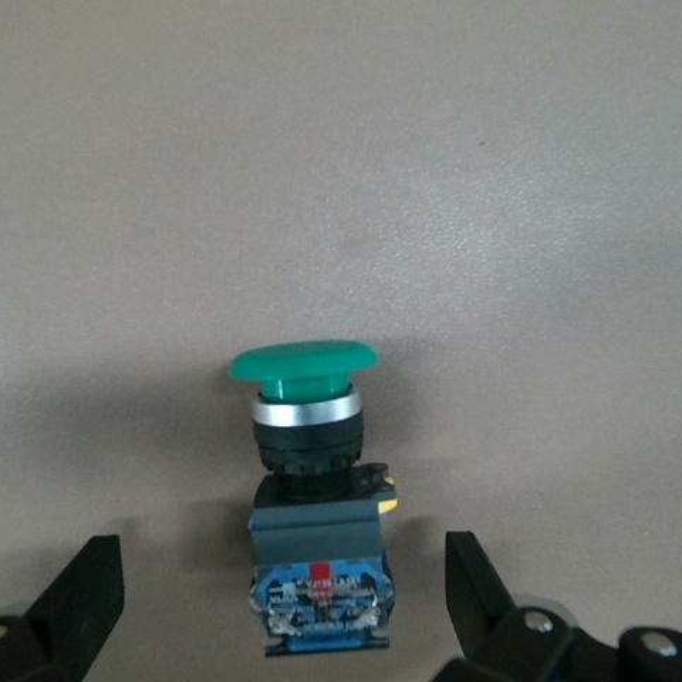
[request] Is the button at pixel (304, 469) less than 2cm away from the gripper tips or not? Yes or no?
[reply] No.
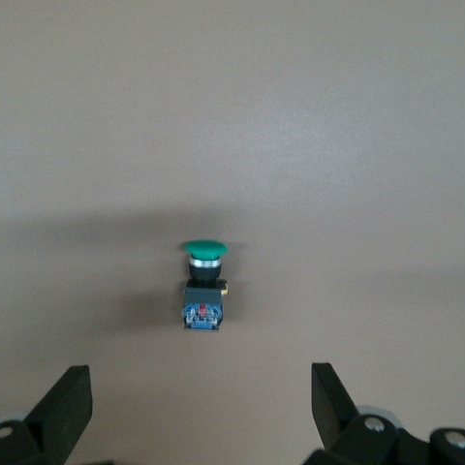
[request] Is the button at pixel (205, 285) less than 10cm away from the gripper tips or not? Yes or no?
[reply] No.
